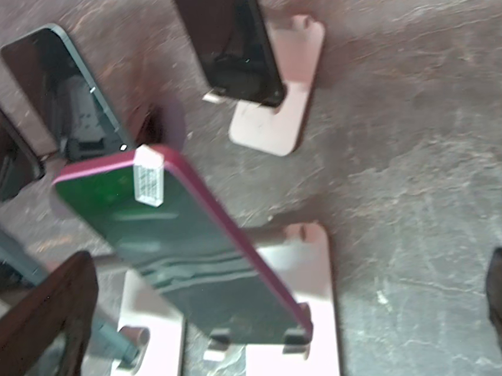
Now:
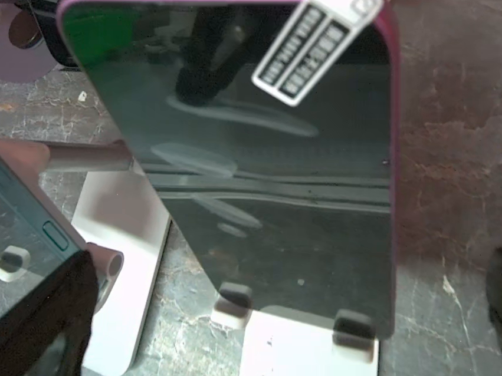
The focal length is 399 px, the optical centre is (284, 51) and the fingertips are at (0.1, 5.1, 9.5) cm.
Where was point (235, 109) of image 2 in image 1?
[143, 213]
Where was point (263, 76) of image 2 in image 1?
[143, 195]
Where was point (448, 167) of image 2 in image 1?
[369, 205]
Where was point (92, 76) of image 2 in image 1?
[83, 214]
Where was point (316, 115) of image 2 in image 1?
[176, 206]
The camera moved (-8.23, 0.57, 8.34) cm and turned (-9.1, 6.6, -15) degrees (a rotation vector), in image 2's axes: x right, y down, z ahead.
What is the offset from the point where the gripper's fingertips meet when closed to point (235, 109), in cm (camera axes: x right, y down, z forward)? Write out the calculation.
Match in image 1: (143, 213)
Lens distortion: small
With the camera's turn undone = (143, 213) rotated by (9.1, -6.6, 15) degrees = (67, 103)
Parallax in x = 67 - 235 = -168 px
Pixels from centre = 67 - 284 = -217 px
Depth = (focal length × move right - pixels from centre × move ahead) / parallax = (399 × (-8.23) - (-217) × 8.34) / (-168) = (-3283.77 - (-1809.78)) / (-168) = -1473.99 / (-168) = 8.8 cm
Right of the camera = (x - centre x) × depth / focal length = (235 - 284) × 8.8 / 399 = -1.1 cm
Down from the camera = (y - centre y) × depth / focal length = (109 - 51) × 8.8 / 399 = 1.3 cm
Offset = (right, down, depth) - fingertips = (-1.1, 1.3, 8.8) - (0.1, 5.1, 9.5) = (-1.2, -3.8, -0.7) cm
Would closing now pinch that exact spot? no
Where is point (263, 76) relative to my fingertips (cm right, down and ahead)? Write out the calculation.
Match in image 1: (143, 195)
Lens distortion: small
With the camera's turn undone = (143, 195) rotated by (9.1, -6.6, 15) degrees = (70, 86)
Parallax in x = 70 - 263 = -193 px
Pixels from centre = 70 - 284 = -214 px
Depth = (focal length × move right - pixels from centre × move ahead) / parallax = (399 × (-8.23) - (-214) × 8.34) / (-193) = (-3283.77 - (-1784.76)) / (-193) = -1499.01 / (-193) = 7.8 cm
Right of the camera = (x - centre x) × depth / focal length = (263 - 284) × 7.8 / 399 = -0.4 cm
Down from the camera = (y - centre y) × depth / focal length = (76 - 51) × 7.8 / 399 = 0.5 cm
Offset = (right, down, depth) - fingertips = (-0.4, 0.5, 7.8) - (0.1, 5.1, 9.5) = (-0.5, -4.6, -1.7) cm
Would closing now pinch that exact spot? no
